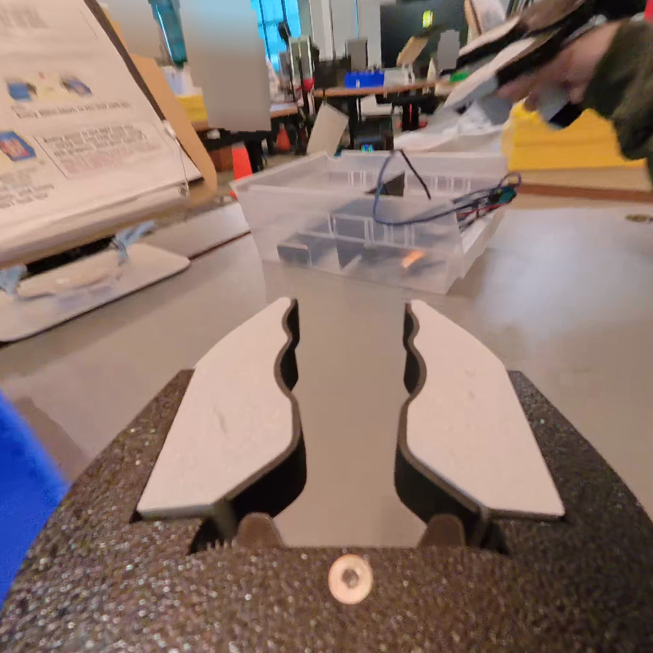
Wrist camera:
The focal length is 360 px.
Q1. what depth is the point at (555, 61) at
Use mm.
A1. Roughly 339 millimetres from the viewpoint.

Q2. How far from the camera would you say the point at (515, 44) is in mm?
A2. Depth: 344 millimetres.

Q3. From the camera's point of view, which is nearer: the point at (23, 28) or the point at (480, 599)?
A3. The point at (480, 599).

